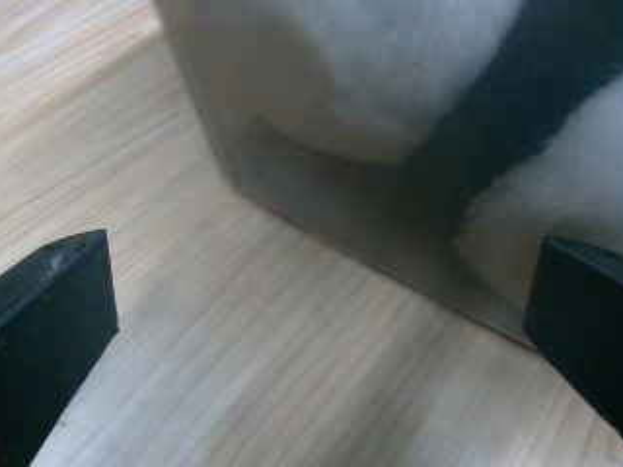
Work out whether point x=493, y=255 or point x=314, y=320 is the more distant one.
Point x=314, y=320 sits farther back.
How far does the camera sit from point x=86, y=51? Use centimetres.
23.1 cm, roughly.
Distance from camera to point x=14, y=35: does it exceed 50 cm?
No
